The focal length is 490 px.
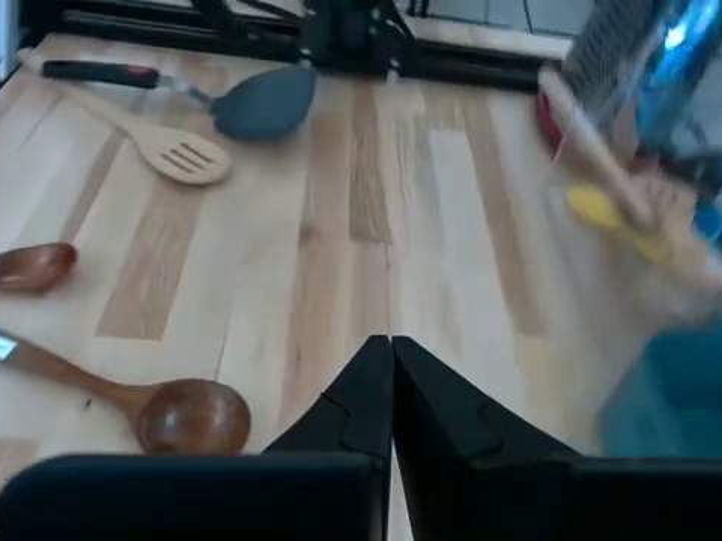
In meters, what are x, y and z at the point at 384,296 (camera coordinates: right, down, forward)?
(0.018, 0.021, 0.396)

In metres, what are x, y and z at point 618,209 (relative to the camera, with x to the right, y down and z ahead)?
(0.260, -0.061, 0.499)

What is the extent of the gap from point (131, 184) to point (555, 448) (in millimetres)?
445

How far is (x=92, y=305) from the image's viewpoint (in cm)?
34.6

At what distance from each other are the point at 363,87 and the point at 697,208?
0.388m

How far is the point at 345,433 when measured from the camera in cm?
6.2

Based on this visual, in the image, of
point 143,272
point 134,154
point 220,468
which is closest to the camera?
point 220,468

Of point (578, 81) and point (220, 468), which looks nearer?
point (220, 468)

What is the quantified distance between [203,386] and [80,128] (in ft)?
1.043

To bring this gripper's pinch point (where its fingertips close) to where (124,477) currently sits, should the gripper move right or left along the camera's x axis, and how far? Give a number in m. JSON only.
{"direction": "left", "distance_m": 0.023}

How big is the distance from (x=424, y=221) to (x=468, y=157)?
0.122m

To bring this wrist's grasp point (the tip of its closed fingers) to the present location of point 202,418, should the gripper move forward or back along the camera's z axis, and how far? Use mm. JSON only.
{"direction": "forward", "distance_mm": 180}

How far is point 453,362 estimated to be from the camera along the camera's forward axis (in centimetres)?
36.6

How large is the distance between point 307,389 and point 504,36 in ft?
2.070

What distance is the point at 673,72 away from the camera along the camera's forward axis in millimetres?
476

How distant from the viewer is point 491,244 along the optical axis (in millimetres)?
453

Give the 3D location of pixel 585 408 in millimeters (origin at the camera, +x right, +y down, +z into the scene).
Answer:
(164, 100, 359)

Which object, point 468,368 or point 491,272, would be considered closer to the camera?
point 468,368

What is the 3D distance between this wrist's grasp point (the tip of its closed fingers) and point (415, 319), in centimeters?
28.0

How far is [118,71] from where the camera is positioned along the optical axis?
489 millimetres

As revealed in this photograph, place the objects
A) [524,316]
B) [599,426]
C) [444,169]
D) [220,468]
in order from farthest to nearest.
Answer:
1. [444,169]
2. [524,316]
3. [599,426]
4. [220,468]

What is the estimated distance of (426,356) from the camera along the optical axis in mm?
90

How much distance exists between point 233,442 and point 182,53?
1.599 feet

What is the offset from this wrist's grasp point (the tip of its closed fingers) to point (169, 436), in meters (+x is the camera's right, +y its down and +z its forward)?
(-0.119, 0.078, 0.171)

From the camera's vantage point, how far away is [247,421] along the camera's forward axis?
0.968 feet

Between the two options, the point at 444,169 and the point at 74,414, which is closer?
the point at 74,414

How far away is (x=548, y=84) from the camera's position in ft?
1.379
